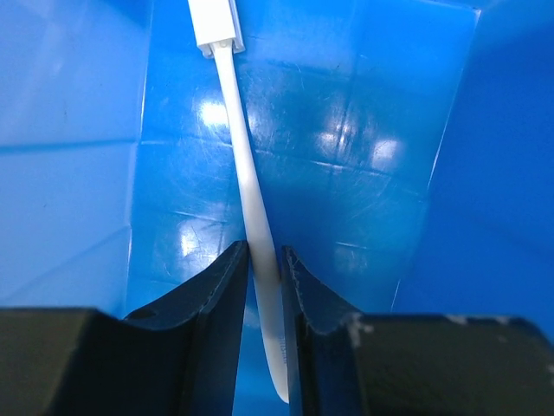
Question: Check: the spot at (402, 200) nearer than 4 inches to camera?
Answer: no

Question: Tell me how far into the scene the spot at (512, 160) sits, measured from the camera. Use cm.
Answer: 10.6

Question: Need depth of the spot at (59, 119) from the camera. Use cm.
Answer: 9.5

